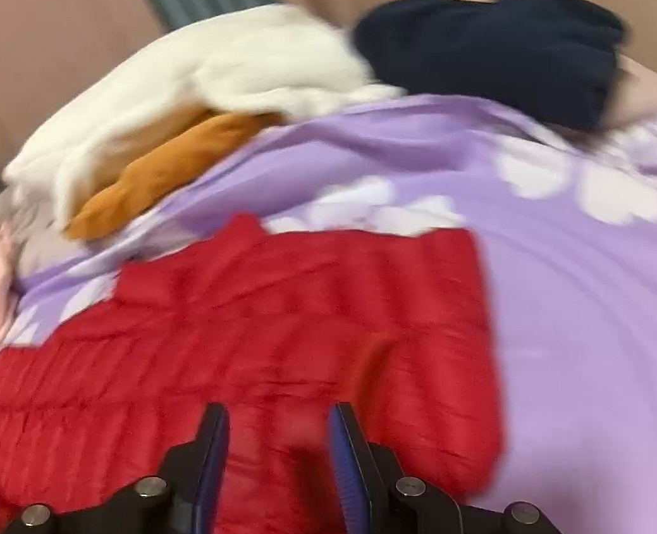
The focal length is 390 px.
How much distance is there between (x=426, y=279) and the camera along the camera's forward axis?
0.220m

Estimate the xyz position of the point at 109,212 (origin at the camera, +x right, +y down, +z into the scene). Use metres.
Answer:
(-0.283, -0.079, 0.452)

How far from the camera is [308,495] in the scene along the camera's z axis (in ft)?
0.501

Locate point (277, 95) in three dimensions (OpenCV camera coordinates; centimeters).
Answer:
(-5.3, -20.2, 42.2)

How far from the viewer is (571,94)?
306 mm

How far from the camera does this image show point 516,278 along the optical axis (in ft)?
0.856

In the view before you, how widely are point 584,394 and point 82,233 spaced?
22.32 inches

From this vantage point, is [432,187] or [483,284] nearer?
[483,284]

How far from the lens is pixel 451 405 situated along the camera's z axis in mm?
169

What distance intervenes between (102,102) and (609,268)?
610 mm

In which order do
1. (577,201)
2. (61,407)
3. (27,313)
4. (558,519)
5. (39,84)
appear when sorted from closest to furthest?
(558,519) → (61,407) → (577,201) → (27,313) → (39,84)

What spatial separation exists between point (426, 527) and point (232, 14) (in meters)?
0.677

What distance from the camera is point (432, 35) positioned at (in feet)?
1.254

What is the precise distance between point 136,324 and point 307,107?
29.5 centimetres

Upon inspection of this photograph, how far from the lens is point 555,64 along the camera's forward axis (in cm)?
30.6

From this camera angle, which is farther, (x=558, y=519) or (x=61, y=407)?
(x=61, y=407)

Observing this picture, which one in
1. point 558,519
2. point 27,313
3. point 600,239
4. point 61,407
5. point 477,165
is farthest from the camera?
point 27,313

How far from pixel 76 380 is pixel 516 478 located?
30.7 cm

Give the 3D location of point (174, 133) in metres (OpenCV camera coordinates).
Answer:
(-0.197, -0.182, 0.467)

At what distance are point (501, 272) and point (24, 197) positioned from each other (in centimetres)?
69.7

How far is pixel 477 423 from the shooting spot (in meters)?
0.165

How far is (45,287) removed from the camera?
0.536 meters
